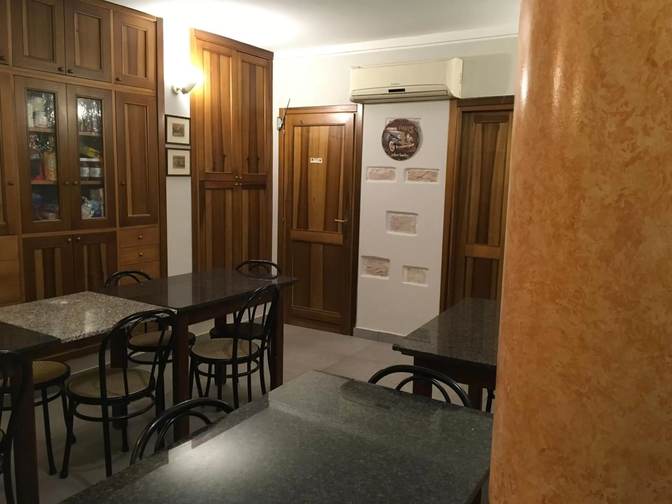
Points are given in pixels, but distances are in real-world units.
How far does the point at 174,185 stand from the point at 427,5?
2.31m

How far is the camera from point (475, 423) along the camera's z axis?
4.95 feet

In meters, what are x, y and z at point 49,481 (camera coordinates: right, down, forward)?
(-1.32, 1.05, 2.47)

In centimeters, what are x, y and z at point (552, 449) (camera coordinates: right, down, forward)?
(24, 22, 59)

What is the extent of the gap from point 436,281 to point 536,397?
3989mm

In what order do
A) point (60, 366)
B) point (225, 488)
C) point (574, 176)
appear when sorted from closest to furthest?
point (574, 176)
point (225, 488)
point (60, 366)

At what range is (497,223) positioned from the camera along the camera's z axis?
435 cm

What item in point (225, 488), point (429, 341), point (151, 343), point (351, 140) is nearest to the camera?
point (225, 488)

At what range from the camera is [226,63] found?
15.3 ft

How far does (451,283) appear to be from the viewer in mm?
4520

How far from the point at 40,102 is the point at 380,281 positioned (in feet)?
9.60

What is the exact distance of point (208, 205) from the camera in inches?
182

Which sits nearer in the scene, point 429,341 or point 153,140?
point 429,341

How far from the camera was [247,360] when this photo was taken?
3018 mm

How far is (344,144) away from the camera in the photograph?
4.84 m

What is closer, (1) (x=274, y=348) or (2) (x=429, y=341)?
(2) (x=429, y=341)

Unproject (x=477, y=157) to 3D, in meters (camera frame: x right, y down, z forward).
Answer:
(1.14, -0.77, 4.36)

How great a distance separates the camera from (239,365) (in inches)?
152

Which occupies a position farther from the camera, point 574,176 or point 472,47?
point 472,47

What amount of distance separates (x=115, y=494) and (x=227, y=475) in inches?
9.0

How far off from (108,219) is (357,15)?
7.56ft

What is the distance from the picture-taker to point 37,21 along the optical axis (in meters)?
3.27

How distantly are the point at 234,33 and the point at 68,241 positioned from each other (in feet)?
7.18
